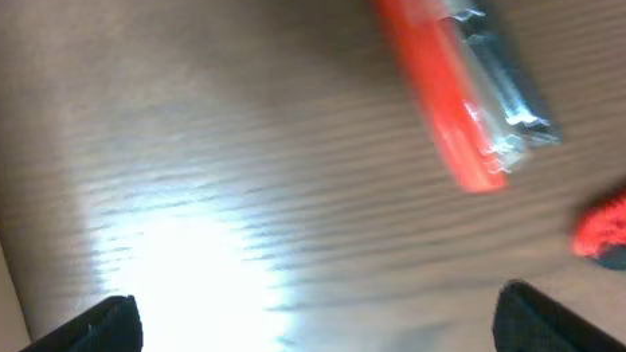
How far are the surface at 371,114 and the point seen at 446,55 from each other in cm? 4.0cm.
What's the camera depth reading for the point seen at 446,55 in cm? 16.3cm.
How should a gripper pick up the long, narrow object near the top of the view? Gently, across its narrow width
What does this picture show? A blurry close-up of a brown wood-grain surface with a bright glare, a long red object with clear and dark parts, a small red and black item at the right edge, and dark gripper tips at the bottom.
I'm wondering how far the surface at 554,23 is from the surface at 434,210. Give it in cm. 9.5cm.
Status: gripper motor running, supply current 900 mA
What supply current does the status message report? 900 mA
